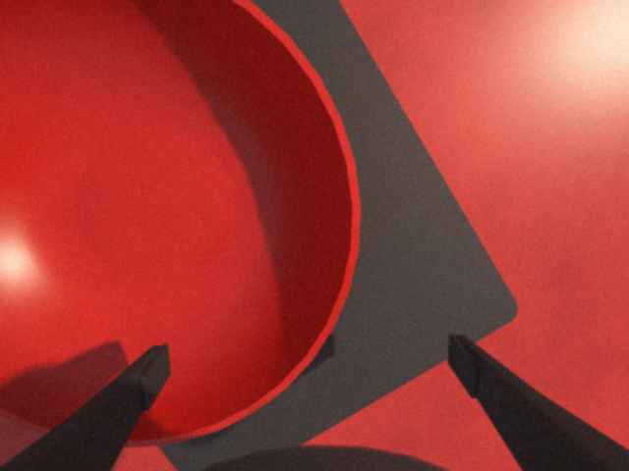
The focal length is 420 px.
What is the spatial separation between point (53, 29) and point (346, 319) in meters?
0.18

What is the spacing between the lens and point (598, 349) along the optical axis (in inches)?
8.73

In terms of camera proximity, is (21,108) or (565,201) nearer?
(21,108)

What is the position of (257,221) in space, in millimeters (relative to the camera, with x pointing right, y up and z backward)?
(-27, 7, -201)

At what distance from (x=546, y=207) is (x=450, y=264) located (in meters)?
0.06

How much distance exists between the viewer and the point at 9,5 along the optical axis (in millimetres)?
152

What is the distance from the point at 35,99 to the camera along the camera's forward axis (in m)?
0.18

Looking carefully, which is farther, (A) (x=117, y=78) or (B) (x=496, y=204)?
(B) (x=496, y=204)

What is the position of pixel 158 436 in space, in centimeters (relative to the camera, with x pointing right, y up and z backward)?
(-6.3, -8.1, -17.1)

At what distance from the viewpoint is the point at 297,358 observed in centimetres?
16.7

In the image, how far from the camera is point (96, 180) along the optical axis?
19.9 centimetres

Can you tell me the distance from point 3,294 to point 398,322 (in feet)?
0.60

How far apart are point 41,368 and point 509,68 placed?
250 millimetres

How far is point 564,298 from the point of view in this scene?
217 mm

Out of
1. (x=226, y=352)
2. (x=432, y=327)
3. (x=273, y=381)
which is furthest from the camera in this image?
(x=432, y=327)

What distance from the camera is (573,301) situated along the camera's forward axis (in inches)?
8.55

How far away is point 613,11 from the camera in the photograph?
19.3 centimetres
